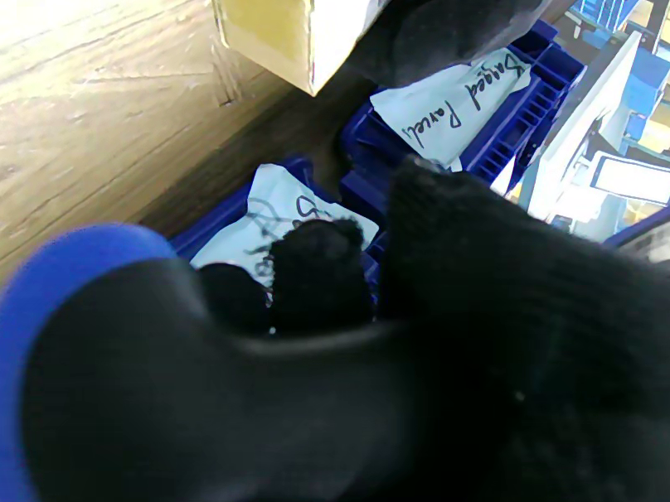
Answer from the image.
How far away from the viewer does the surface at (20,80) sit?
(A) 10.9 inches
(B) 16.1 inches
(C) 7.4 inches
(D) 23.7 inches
(C)

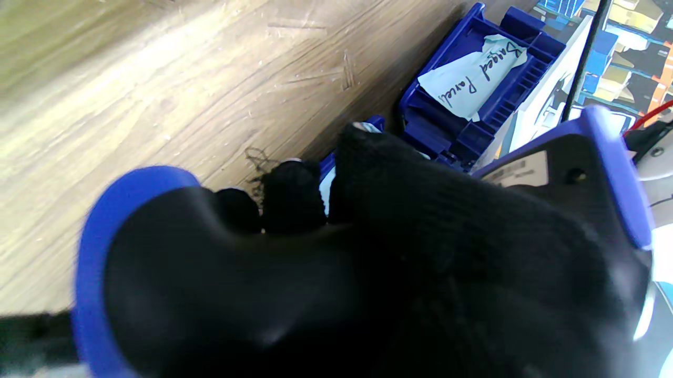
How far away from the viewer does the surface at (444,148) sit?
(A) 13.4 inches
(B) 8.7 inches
(A)

